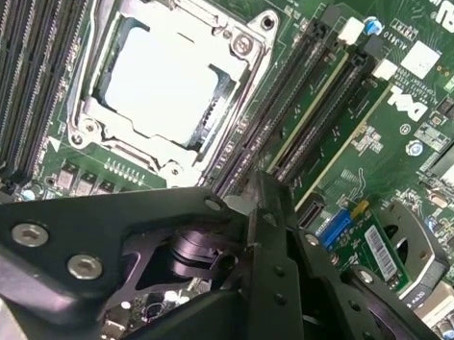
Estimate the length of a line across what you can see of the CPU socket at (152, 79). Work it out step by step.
Actual span ~ 7.7 cm
Edge pixels: (82, 60), (246, 105)
Apparent span = sqrt((246 - 82)**2 + (105 - 60)**2) = 170 px
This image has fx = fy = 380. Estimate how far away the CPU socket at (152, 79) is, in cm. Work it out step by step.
Distance = focal length * actual span / apparent span = 380 * 7.7 / 170 = 17.2 cm
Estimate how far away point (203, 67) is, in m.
0.168
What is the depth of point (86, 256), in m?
0.075
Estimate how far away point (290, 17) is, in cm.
16.2
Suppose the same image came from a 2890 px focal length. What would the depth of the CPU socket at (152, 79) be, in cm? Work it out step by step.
Distance = focal length * actual span / apparent span = 2890 * 7.7 / 170 = 130.9 cm
